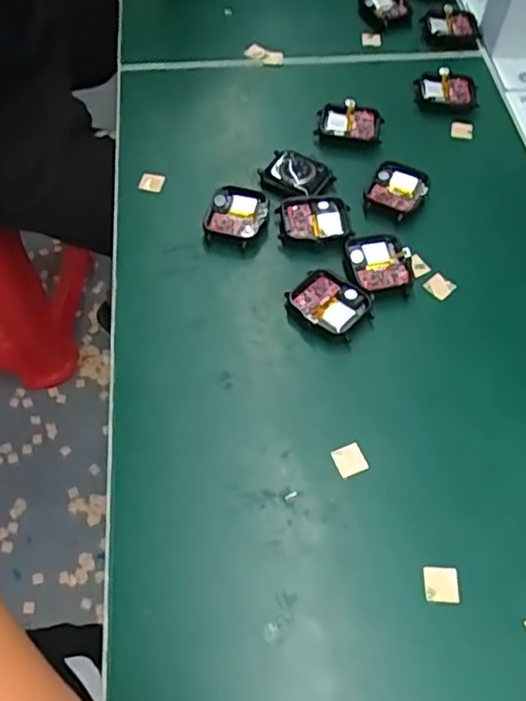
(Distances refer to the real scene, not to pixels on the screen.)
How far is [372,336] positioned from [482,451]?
8.9 centimetres

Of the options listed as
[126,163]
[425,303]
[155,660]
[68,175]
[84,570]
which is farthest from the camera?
[84,570]

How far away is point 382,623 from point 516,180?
0.315m

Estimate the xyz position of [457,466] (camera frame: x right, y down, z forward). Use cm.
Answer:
(10.3, 6.1, 34.6)

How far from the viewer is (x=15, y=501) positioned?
1.056 m

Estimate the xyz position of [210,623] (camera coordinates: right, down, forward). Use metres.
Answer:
(-0.024, 0.126, 0.305)

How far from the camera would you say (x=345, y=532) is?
12.73 inches

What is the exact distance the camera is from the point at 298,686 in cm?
29.0

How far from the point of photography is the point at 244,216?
16.67 inches

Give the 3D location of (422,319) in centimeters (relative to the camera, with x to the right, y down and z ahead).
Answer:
(9.6, -1.9, 39.2)

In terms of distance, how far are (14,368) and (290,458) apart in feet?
2.862

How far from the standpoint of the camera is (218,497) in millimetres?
337

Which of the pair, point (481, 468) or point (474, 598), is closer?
point (474, 598)

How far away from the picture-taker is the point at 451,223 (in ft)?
1.415

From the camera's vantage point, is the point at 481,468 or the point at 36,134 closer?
the point at 481,468

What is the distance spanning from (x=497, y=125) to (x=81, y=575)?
857mm

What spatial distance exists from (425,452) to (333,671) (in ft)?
0.389

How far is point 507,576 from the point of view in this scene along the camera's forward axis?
0.316m

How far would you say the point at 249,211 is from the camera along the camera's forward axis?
425 millimetres

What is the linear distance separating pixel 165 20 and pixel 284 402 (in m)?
0.503

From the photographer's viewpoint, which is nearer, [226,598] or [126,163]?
[226,598]

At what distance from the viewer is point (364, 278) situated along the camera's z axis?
396mm

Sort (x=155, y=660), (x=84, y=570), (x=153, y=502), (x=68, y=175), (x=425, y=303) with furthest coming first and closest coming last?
(x=84, y=570), (x=68, y=175), (x=425, y=303), (x=153, y=502), (x=155, y=660)
